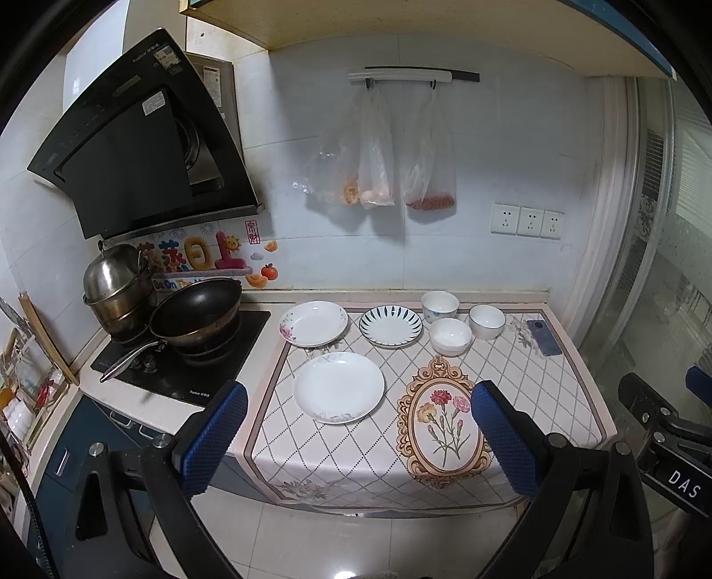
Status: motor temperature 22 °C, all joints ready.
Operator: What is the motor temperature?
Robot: The motor temperature is 22 °C.
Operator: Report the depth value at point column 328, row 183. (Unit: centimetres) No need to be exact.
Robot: About 63 cm
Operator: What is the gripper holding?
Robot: The grippers in view aren't holding anything.
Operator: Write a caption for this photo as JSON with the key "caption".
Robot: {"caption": "A kitchen counter with plates and bowls on a patterned tablecloth, beside a stove with pans"}
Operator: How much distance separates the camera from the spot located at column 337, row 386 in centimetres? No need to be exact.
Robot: About 63 cm
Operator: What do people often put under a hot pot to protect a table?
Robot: A trivet
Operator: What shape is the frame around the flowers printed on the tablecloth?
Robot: Oval
